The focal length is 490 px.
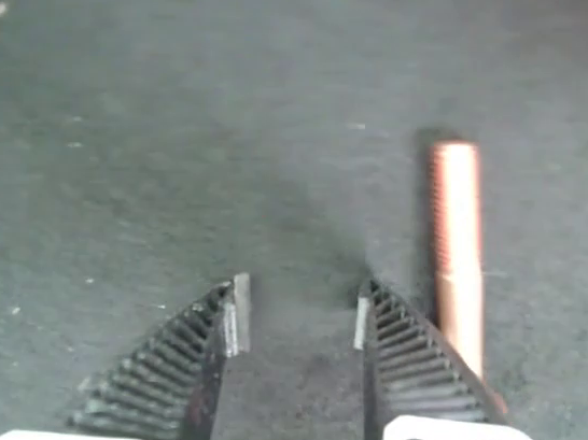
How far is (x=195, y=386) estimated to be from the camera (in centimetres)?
9.8

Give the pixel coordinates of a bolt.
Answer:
[457, 244]

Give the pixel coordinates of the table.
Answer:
(114, 103)

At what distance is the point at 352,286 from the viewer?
0.512 ft

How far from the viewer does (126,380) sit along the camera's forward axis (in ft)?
0.314

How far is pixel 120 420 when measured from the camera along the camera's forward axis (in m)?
0.089

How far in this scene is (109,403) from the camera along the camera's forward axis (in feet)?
0.299

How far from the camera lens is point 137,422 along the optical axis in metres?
0.088
